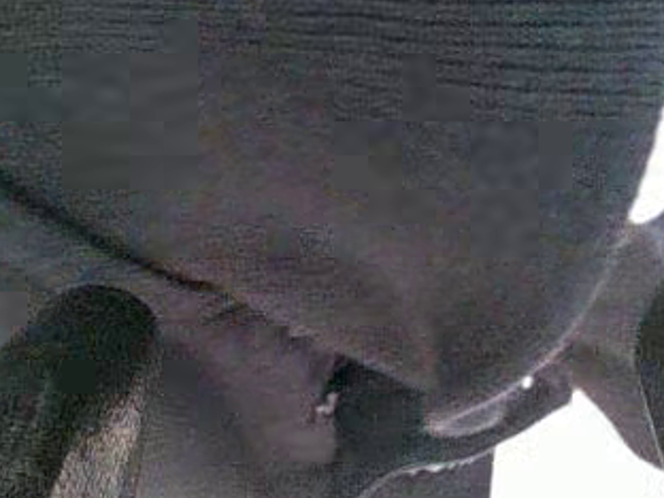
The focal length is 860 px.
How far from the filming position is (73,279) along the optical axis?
105mm

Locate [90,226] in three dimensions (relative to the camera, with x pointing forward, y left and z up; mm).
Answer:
(100, 28, 2)

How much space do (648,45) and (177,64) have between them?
40 millimetres

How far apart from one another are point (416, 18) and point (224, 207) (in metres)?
0.036

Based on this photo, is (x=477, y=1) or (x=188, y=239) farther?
(x=188, y=239)

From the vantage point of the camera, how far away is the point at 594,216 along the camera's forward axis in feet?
0.272

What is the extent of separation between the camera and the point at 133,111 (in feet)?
0.275

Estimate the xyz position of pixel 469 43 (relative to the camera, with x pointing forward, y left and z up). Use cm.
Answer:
(6.7, -1.1, 1.6)

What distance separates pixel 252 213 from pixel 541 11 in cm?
4.1

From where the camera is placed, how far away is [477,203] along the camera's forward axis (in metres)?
0.082

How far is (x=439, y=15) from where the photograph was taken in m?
0.066

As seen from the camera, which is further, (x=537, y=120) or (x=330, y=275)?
(x=330, y=275)

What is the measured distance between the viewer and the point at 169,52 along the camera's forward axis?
0.076m

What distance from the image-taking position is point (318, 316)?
0.109m

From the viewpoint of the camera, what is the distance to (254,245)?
100mm

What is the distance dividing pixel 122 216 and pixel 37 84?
2.1 centimetres

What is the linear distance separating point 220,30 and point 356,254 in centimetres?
3.3

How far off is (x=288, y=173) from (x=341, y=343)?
3.3 cm

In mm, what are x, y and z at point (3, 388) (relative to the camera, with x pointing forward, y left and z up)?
(72, 28, -12)

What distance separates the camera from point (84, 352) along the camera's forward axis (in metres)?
0.079

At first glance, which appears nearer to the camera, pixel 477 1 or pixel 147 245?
pixel 477 1
